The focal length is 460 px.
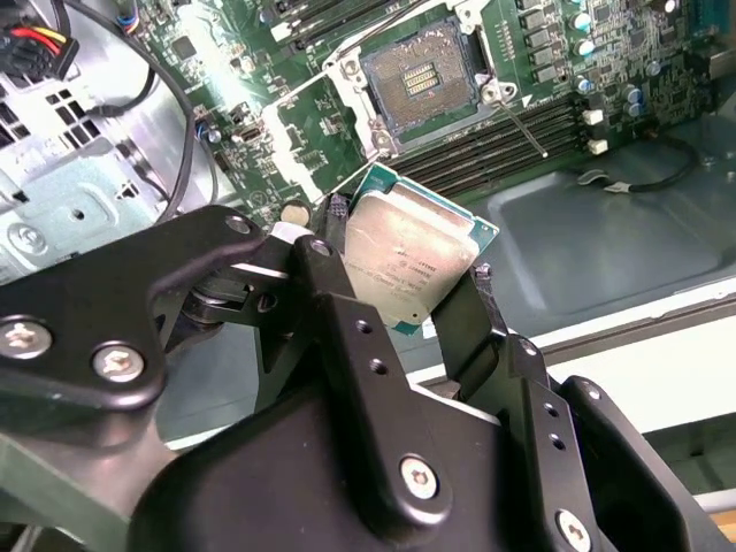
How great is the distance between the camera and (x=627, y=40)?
260 millimetres

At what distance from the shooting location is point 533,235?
27.1 cm

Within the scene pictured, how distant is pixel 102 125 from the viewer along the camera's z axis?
0.984 ft

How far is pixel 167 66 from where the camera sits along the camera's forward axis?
0.271 m

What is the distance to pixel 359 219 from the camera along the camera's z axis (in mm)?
142

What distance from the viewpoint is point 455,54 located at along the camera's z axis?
263 millimetres

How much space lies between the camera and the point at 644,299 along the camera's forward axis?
0.648 feet

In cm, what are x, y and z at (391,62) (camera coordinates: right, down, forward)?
(1.5, -12.3, 26.6)

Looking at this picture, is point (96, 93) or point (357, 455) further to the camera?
point (96, 93)

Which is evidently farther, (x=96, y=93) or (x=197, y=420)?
(x=96, y=93)

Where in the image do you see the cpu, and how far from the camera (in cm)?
(408, 247), 14.6 cm

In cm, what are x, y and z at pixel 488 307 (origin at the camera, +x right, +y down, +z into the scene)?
(3.7, 1.1, 13.8)

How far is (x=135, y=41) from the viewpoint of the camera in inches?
10.18

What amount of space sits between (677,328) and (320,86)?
227 mm

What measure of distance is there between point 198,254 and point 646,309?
0.176m

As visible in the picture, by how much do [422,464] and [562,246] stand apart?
8.50 inches

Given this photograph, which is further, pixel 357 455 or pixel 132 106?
pixel 132 106

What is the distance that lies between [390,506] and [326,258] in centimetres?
6.5
